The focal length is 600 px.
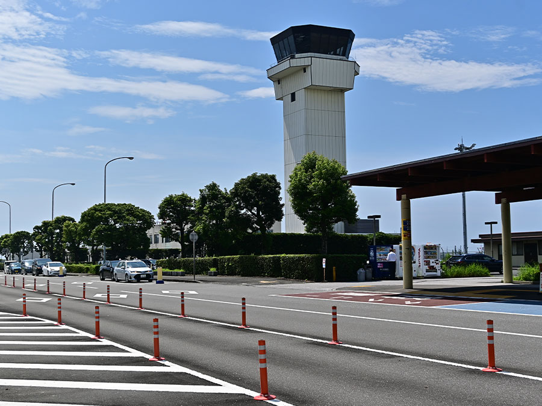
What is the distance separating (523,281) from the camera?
99.4 feet

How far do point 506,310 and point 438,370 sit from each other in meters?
9.15

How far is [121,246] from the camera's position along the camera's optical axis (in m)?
66.6

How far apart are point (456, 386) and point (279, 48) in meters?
65.9

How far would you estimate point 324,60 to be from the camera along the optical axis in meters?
67.4

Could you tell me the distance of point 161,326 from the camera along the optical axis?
1542 cm

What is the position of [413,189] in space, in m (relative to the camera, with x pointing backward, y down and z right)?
(-26.92, -0.62, 6.42)

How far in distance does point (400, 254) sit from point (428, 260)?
2.08 m

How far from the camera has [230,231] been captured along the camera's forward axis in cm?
4831

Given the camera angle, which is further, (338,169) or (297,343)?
(338,169)

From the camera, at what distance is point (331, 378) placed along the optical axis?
885 cm

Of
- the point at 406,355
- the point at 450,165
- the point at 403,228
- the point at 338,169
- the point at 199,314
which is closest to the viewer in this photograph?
the point at 406,355

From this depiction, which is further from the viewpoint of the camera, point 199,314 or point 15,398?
point 199,314

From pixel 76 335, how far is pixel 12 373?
431cm

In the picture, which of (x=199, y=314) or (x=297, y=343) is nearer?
(x=297, y=343)

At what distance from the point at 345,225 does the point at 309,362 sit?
197 ft

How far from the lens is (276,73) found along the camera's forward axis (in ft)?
231

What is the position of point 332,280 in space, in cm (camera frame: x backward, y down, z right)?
(-3522, 458, 364)

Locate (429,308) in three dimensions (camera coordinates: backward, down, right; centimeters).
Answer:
(-1881, 332, 498)

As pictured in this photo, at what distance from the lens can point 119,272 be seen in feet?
133

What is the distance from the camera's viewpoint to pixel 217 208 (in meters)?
49.2

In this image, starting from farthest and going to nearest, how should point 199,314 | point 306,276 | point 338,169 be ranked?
point 338,169 → point 306,276 → point 199,314

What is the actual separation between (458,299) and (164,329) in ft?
37.3
